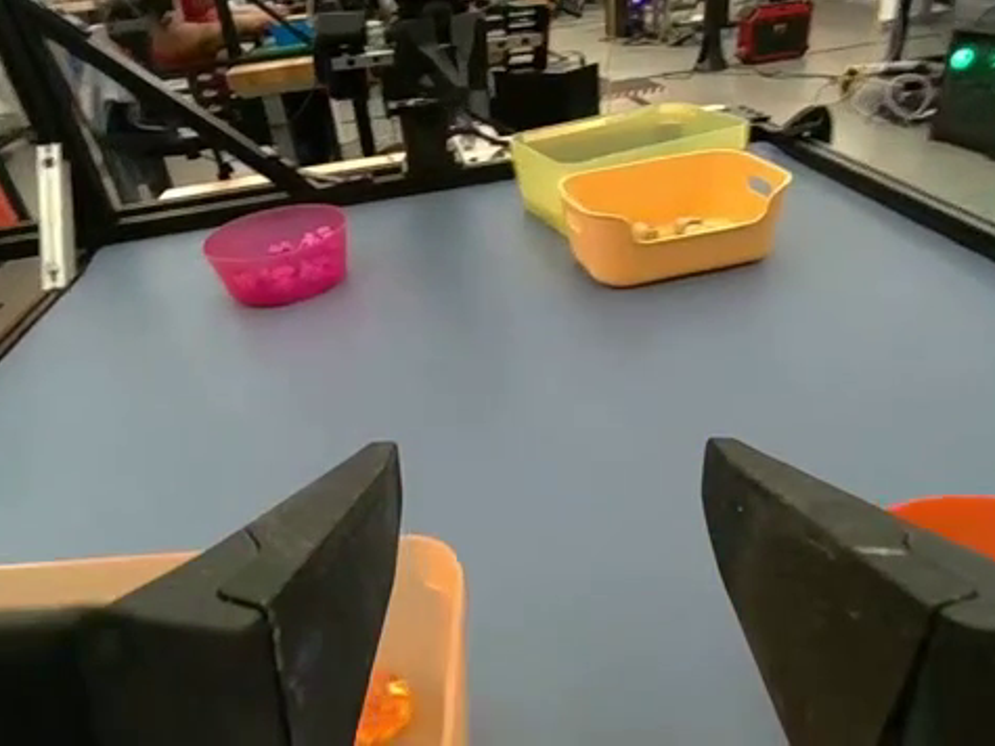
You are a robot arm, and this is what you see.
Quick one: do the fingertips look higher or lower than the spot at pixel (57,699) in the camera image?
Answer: higher
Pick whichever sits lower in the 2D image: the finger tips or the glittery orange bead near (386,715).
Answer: the glittery orange bead near (386,715)
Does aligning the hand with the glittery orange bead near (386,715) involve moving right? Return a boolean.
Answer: false
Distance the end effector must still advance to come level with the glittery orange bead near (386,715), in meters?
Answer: 0.08 m
